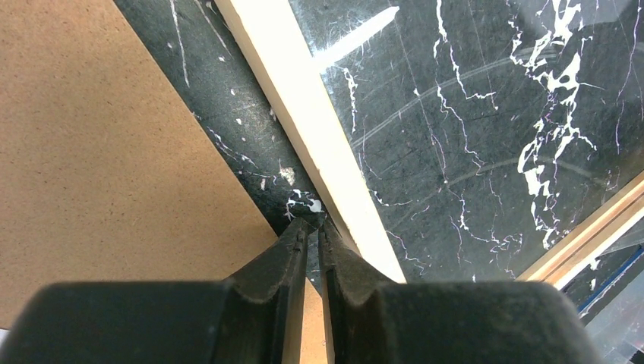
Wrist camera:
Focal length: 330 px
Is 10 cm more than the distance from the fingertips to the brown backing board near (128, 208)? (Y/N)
Y.
